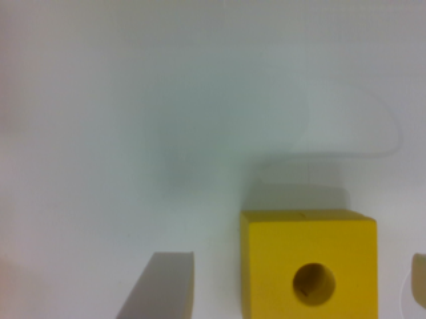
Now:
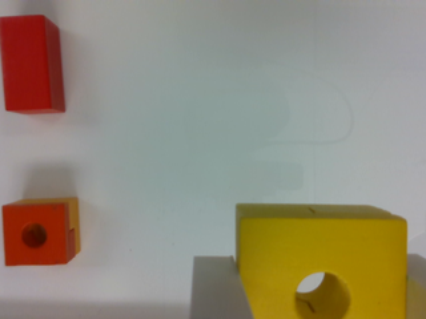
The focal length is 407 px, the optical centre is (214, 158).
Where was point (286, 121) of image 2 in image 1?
[321, 124]
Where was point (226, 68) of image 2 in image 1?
[226, 42]
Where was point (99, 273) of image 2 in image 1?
out of view
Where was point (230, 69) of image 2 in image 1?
[232, 44]
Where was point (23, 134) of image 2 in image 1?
out of view
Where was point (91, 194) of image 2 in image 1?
[11, 247]
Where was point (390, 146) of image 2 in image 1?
out of view
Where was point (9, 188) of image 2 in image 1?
out of view
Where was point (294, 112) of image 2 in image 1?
[333, 110]
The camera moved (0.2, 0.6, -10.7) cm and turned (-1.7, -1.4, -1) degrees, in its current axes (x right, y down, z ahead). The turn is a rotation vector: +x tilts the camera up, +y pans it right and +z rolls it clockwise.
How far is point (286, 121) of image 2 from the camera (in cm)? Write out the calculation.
Match in image 1: (321, 124)
Lens distortion: small
Corrected for the turn = (321, 124) rotated by (1.7, 1.4, 1) degrees = (333, 114)
Disparity in x = 333 - 286 = 47 px
Pixels from centre = 333 - 214 = 119 px
Depth = (focal length * move right - pixels from centre * move ahead) / disparity = (407 * 0.2 - 119 * (-10.7)) / 47 = (81.4 - (-1273.3)) / 47 = 1354.7 / 47 = 28.8 cm
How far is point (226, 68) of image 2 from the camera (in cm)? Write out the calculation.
Match in image 1: (226, 42)
Lens distortion: small
Corrected for the turn = (226, 42) rotated by (1.7, 1.4, 1) degrees = (238, 29)
Disparity in y = 29 - 68 = -39 px
Pixels from centre = 29 - 158 = -129 px
Depth = (focal length * move down - pixels from centre * move ahead) / disparity = (407 * 0.6 - (-129) * (-10.7)) / (-39) = (244.2 - 1380.3) / (-39) = -1136.1 / (-39) = 29.1 cm
